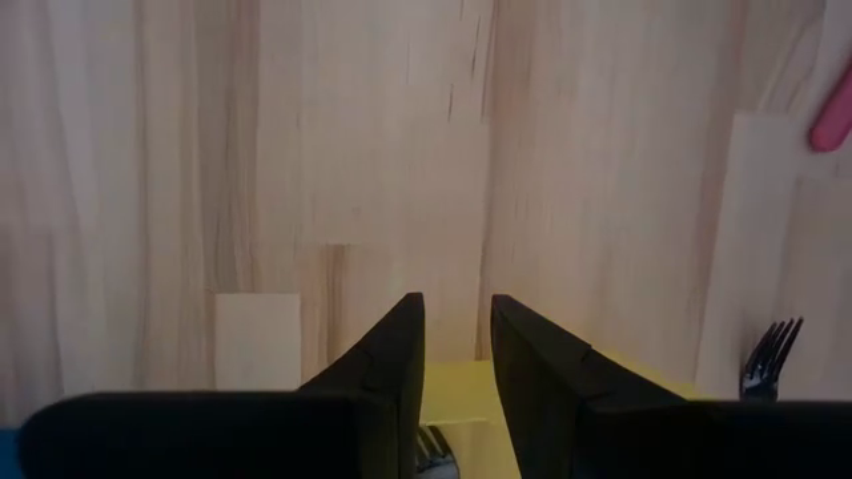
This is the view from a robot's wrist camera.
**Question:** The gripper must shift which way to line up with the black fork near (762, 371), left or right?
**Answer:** Right

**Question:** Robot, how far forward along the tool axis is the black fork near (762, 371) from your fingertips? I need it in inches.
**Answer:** 4.9 in

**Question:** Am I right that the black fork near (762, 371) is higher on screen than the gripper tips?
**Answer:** No

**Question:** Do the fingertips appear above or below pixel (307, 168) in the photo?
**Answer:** Below

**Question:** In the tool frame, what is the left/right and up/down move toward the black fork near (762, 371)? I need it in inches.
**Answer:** Right: 7.7 in, down: 4.3 in

